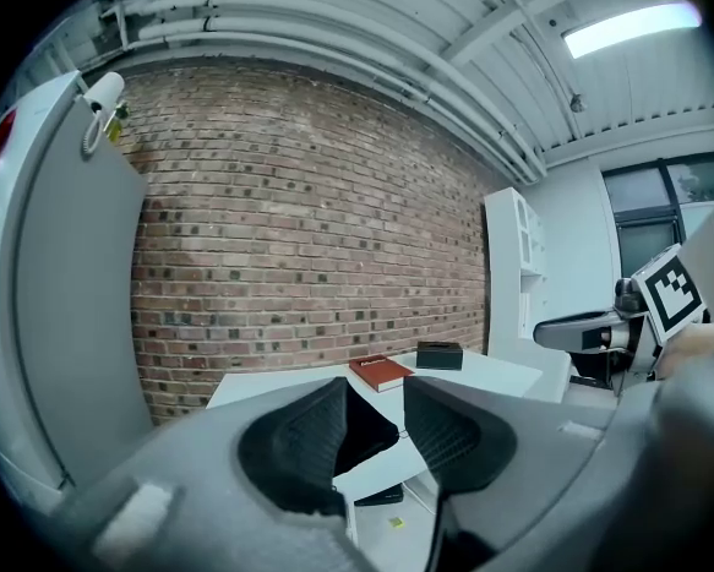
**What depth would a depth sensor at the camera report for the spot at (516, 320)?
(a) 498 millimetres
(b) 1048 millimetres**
(b) 1048 millimetres

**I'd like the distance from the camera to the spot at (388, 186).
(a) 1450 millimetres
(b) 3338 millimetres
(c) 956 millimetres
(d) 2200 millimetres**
(c) 956 millimetres

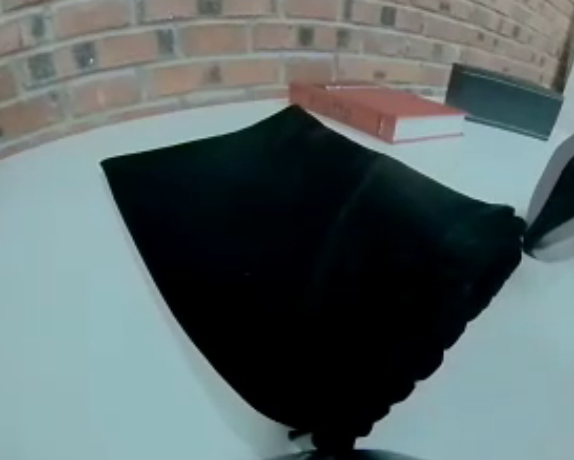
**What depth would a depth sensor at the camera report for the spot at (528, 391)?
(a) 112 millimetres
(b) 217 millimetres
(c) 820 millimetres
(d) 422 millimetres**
(a) 112 millimetres

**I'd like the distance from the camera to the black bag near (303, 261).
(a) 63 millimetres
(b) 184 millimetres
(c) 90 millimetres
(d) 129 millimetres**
(b) 184 millimetres

